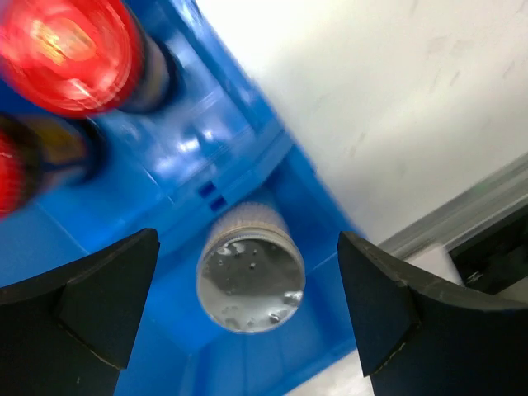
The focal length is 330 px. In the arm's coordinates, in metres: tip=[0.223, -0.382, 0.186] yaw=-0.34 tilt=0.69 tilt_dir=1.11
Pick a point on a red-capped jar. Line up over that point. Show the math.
Red-capped jar: at (81, 59)
Spot straight below the gripper: (243, 221)
Error right in the picture ≈ -0.075 m
Error up in the picture ≈ 0.081 m
Picture right, in the arm's axes = (cos(yaw), sin(yaw)) = (cos(-0.34), sin(-0.34)) = (0.943, -0.333)
Picture up, in the arm's axes = (-sin(yaw), cos(yaw)) = (0.333, 0.943)
Move = error right × picture right + error up × picture up = -0.075 × (0.943, -0.333) + 0.081 × (0.333, 0.943) = (-0.044, 0.101) m
Goal = tip + move = (0.223, -0.382) + (-0.044, 0.101) = (0.179, -0.281) m
Distance to move = √((-0.044)² + 0.101²) = 0.110 m
Lined up to begin with (within 0.02 m)? 0.110 ≥ 0.02, so no
